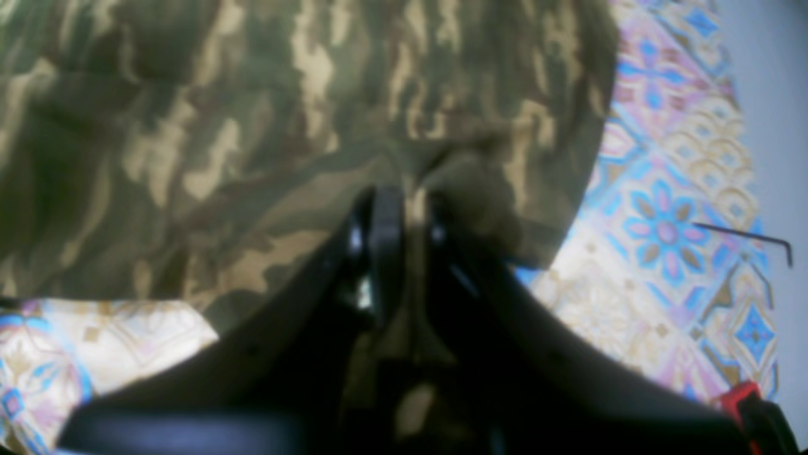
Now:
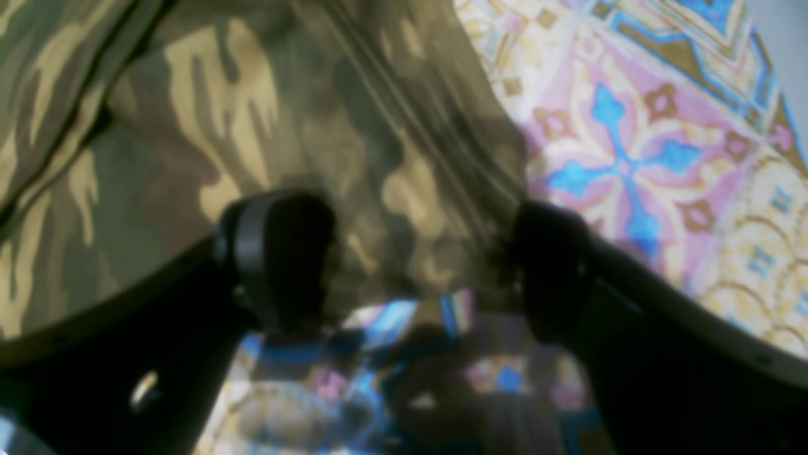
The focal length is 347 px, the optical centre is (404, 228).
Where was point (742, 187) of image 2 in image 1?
[699, 110]
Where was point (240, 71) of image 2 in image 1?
out of view
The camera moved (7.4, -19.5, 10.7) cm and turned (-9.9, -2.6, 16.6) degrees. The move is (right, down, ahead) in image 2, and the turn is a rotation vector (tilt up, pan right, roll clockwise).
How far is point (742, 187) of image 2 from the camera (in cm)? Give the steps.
Match in image 1: (699, 110)
Lens distortion: small
With the camera's turn undone = (699, 110) rotated by (9.9, 2.6, -16.6) degrees = (697, -65)
Parallax in y = -65 - 187 = -252 px
Pixels from centre = -65 - 228 = -293 px
Depth = (focal length * move down - pixels from centre * move ahead) / parallax = (347 * (-19.5) - (-293) * 10.7) / (-252) = (-6766.5 - (-3135.1)) / (-252) = -3631.4 / (-252) = 14.4 cm
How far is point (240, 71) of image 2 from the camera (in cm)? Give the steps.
Match in image 1: out of view, so can't triangulate
Estimated depth: about 10.0 cm
